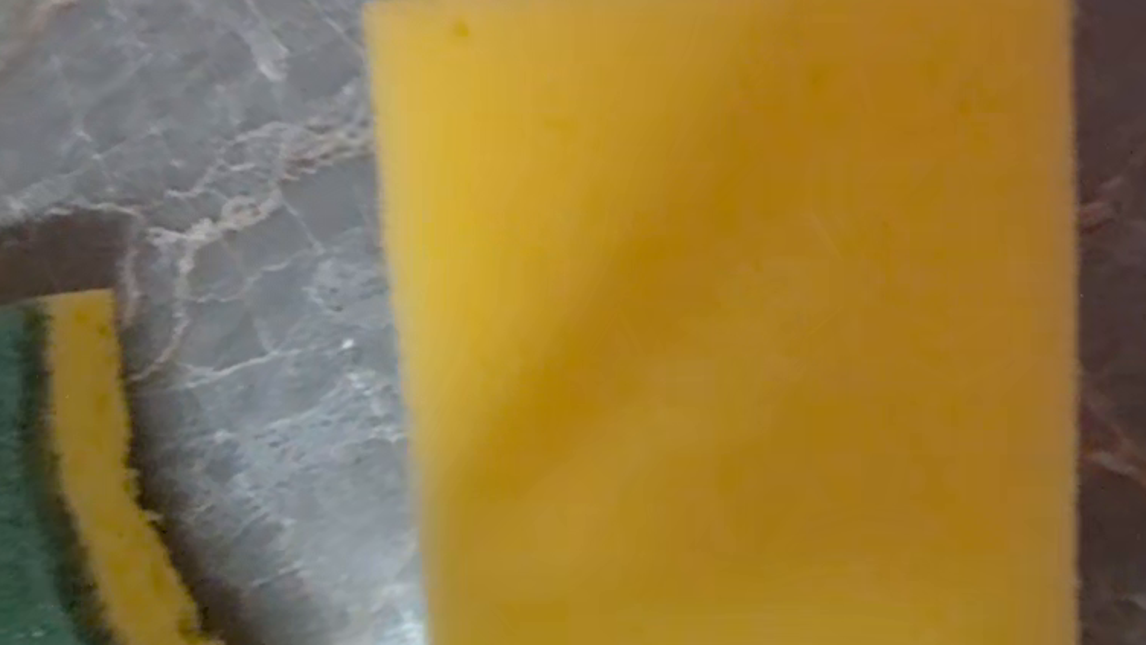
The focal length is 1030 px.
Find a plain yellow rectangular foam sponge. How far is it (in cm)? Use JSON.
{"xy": [720, 177], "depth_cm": 10.0}
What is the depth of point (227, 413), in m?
0.152
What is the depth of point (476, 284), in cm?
10.7
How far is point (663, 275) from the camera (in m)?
0.102
